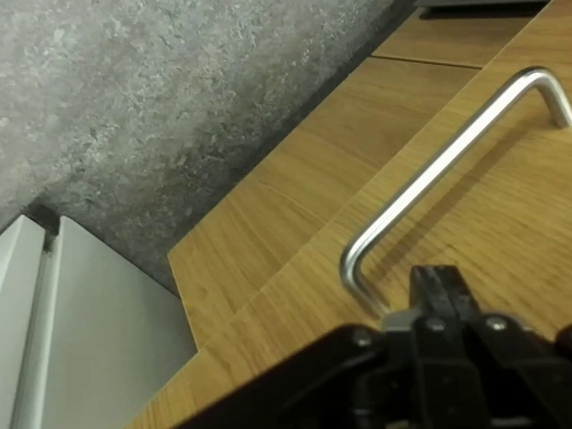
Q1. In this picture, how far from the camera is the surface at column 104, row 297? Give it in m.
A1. 0.781

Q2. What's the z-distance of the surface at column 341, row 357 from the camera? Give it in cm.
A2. 11.2

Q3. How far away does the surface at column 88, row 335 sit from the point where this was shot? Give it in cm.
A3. 65.7

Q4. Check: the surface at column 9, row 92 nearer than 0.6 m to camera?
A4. No

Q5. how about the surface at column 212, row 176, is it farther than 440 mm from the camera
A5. Yes

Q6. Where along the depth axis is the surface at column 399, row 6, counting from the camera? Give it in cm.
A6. 96.7

